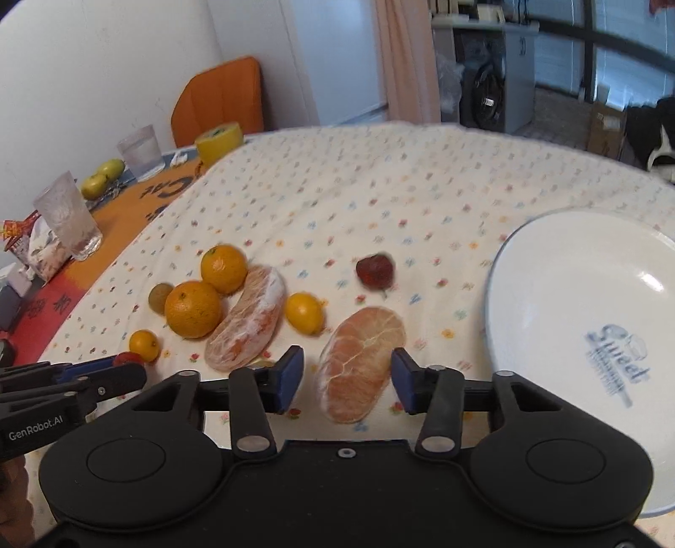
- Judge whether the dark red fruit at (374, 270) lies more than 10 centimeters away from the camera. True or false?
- True
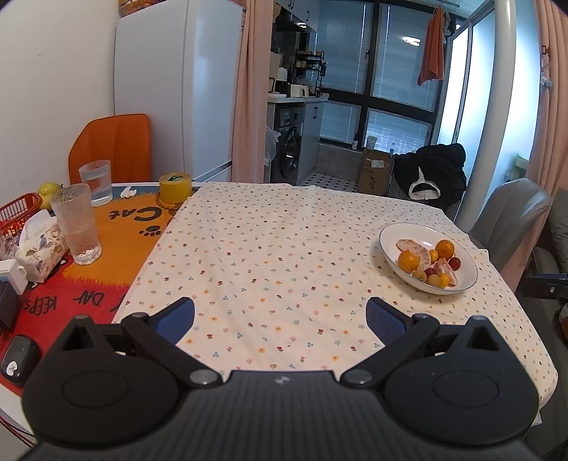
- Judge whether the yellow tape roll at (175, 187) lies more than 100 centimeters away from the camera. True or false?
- False
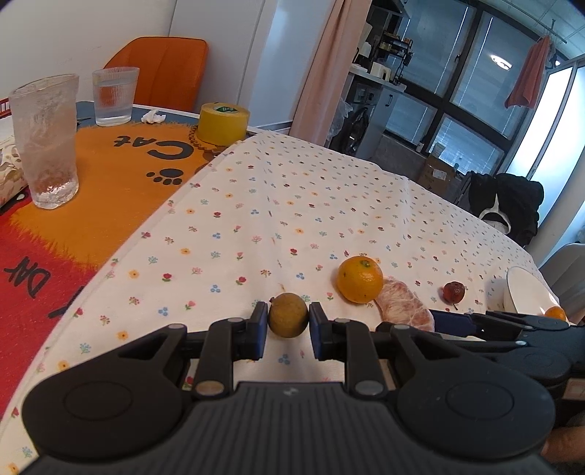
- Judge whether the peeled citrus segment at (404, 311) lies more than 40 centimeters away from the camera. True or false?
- False
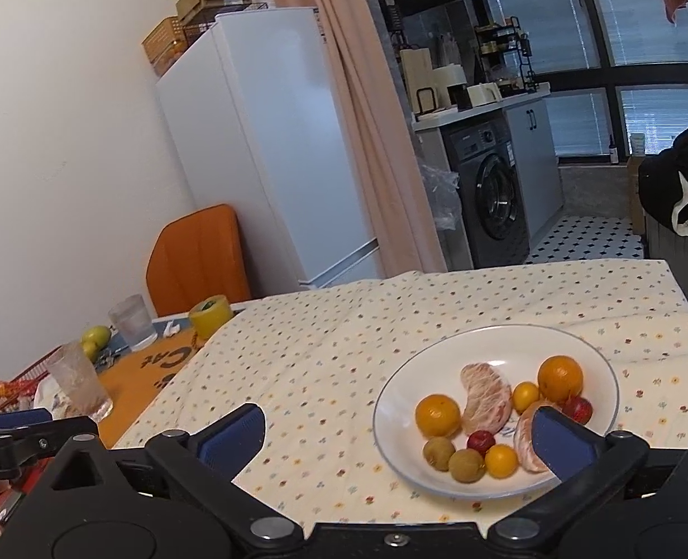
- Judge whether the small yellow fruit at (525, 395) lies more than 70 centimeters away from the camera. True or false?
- False
